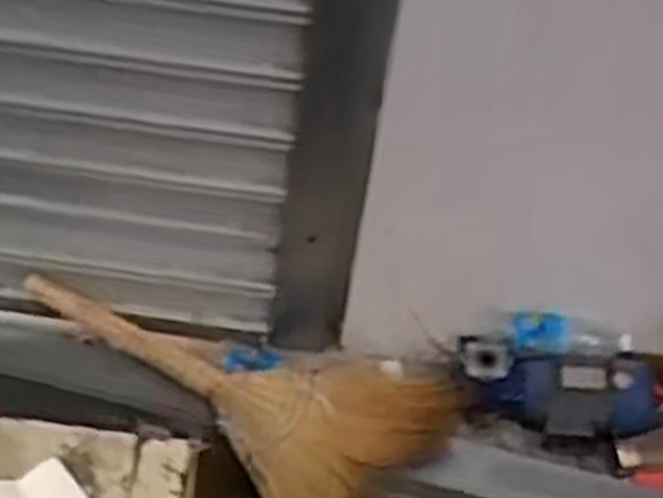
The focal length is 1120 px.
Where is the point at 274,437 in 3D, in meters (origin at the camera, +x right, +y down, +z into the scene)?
(-0.089, 0.294, 1.732)

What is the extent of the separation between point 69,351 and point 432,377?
609 mm

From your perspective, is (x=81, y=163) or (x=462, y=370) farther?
(x=462, y=370)

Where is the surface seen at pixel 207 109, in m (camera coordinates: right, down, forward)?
(-0.174, -0.195, 1.593)

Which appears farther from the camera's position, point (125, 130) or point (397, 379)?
point (397, 379)

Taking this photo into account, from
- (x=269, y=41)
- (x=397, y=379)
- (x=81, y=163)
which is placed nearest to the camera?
(x=269, y=41)

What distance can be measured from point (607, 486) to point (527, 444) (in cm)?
14.3

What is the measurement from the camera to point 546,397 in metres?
1.897

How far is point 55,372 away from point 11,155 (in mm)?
362

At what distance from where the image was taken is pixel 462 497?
176.0 centimetres

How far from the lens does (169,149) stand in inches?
65.89

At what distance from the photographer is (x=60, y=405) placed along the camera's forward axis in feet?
5.904

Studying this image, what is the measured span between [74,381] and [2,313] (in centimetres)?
18.1

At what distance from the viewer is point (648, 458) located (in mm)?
1897

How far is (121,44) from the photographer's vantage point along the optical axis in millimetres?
1484

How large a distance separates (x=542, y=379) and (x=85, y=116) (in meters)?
0.866

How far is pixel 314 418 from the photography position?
1.778 metres

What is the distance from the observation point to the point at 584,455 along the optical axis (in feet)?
6.193

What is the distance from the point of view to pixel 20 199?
5.656 feet

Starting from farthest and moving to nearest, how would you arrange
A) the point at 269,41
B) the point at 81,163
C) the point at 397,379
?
the point at 397,379 → the point at 81,163 → the point at 269,41

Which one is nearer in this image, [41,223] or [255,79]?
[255,79]

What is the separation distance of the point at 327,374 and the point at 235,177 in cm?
38.0

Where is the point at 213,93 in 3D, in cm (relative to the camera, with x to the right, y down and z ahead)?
(-16.6, -21.5, 158.2)
